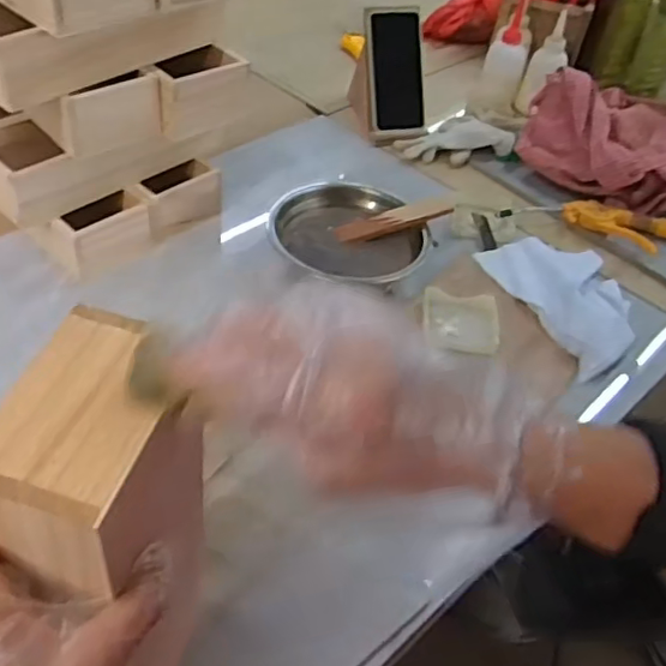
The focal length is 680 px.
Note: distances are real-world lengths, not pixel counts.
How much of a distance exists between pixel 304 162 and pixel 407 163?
0.477 ft

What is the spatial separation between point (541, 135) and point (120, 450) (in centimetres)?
90.8

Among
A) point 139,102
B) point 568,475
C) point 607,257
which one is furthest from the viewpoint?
point 607,257

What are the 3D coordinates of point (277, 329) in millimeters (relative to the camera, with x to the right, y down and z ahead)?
(-21, -2, 254)

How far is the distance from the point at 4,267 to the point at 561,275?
0.614 meters

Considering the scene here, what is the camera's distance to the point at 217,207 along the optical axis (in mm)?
816

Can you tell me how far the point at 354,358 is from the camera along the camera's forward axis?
0.251 m

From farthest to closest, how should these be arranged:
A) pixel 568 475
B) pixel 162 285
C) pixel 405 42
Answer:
1. pixel 405 42
2. pixel 162 285
3. pixel 568 475

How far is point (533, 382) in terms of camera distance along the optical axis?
725 mm

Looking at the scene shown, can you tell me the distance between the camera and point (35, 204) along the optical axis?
2.187 feet

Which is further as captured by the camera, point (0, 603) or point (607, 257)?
point (607, 257)

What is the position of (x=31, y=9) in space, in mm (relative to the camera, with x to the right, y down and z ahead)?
(-264, -284, 565)

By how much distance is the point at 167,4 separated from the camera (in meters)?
0.620

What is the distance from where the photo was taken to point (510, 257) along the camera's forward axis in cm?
82.1

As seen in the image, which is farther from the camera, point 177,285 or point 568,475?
point 177,285

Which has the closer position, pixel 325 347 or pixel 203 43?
pixel 325 347

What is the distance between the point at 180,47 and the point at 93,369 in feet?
1.703

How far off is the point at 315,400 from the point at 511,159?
0.835m

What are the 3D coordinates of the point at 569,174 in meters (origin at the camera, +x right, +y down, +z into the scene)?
(0.309, -0.210, 0.915)

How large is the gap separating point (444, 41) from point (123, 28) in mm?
843

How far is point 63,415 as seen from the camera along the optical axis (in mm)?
271

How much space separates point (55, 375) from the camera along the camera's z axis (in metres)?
0.281

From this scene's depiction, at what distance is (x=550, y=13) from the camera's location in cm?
113.8
